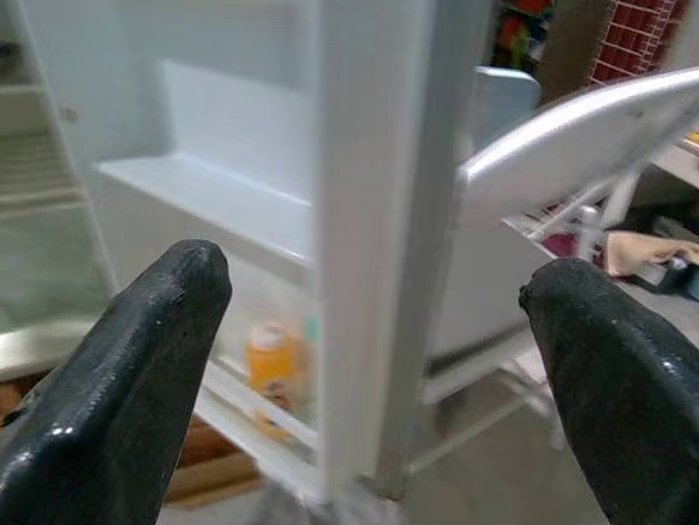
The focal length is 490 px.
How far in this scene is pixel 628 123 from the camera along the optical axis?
0.48 m

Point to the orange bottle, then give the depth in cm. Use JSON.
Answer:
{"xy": [272, 359], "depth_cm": 54.7}

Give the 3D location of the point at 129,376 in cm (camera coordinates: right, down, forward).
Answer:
(-2.8, 1.5, 6.1)

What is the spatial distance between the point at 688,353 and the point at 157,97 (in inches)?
21.00

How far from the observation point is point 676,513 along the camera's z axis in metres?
0.06

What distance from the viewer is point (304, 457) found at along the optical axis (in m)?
0.56

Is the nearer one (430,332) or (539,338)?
(539,338)

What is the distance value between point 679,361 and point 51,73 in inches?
21.79

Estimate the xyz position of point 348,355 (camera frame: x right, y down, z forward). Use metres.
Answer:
(-0.001, 0.081, 0.430)

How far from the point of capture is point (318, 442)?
495mm

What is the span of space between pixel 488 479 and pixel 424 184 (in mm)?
734

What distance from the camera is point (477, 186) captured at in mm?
431

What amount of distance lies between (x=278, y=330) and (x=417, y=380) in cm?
16.3

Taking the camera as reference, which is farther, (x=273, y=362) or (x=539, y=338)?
(x=273, y=362)

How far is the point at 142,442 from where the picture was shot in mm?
65

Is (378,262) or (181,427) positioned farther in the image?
(378,262)

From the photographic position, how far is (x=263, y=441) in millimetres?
598

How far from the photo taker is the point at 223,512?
85.7 centimetres
